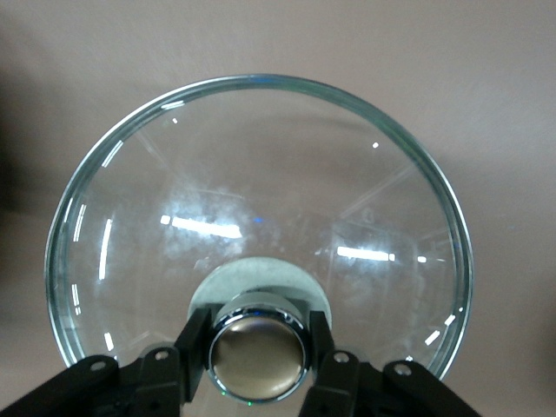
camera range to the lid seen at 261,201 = 10.8 inches
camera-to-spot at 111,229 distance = 8.9 inches
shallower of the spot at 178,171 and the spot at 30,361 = the spot at 178,171
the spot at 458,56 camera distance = 12.5 inches
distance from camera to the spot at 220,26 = 12.2 inches
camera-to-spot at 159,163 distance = 9.4 inches
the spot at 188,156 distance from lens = 9.9 inches
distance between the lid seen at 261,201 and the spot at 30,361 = 14.6 inches
